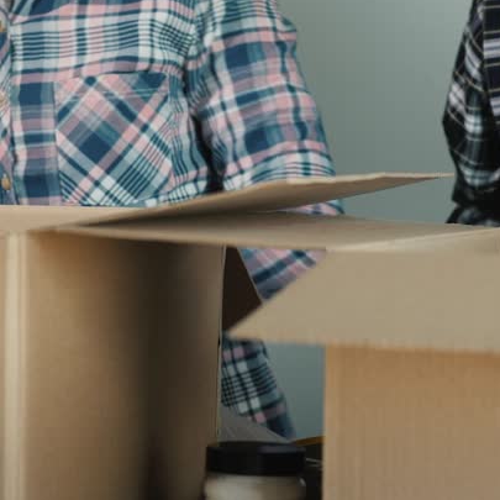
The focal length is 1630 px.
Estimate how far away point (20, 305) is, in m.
1.320
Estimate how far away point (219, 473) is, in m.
1.419
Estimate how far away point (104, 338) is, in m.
1.438
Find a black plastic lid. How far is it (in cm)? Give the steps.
Pixel: (256, 459)
Edge pixels: (206, 457), (304, 461)
Size in pixels = sqrt((304 - 206)^2 + (461 - 457)^2) = 98 px
Real size: about 8.5 cm
Distance = focal length * real size / size in pixels = 1630 * 8.5 / 98 = 141.4 cm
